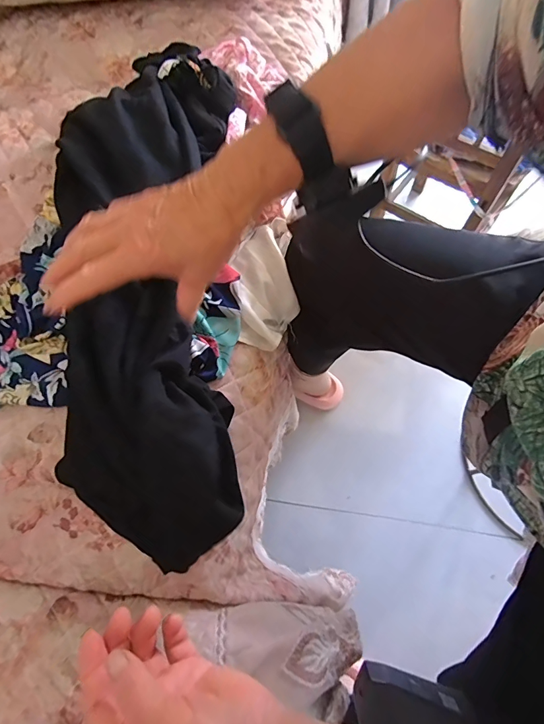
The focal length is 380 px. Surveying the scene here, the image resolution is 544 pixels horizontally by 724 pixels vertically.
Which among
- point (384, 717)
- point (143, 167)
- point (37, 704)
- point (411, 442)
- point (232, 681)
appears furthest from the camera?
point (411, 442)

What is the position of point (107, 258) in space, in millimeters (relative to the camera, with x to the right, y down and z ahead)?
(-116, -73, 267)

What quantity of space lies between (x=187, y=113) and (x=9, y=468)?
43.5 centimetres

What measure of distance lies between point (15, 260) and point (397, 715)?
0.532m

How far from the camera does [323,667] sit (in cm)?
32.5

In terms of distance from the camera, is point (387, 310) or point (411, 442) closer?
point (387, 310)

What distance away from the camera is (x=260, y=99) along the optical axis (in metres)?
0.521

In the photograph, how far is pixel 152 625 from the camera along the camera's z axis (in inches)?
10.59

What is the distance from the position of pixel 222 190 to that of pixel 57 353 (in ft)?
0.831

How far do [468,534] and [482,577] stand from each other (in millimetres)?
72

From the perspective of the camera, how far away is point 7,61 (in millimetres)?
710

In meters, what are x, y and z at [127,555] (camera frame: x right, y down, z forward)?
(-0.130, 0.173, 0.340)

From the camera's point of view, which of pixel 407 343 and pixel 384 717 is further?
pixel 407 343

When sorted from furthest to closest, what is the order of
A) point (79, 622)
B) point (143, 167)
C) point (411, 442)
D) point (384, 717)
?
point (411, 442) → point (143, 167) → point (79, 622) → point (384, 717)

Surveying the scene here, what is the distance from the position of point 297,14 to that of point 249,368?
0.714 meters

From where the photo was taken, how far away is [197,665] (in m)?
0.275

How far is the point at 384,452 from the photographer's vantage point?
911mm

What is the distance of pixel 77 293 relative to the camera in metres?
0.268

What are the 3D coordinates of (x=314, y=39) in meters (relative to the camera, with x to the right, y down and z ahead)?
(0.079, -0.600, 0.706)

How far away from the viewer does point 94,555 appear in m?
0.339

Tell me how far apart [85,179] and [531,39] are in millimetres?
385

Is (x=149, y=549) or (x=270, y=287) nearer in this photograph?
(x=149, y=549)

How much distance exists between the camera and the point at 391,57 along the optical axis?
21.4 cm
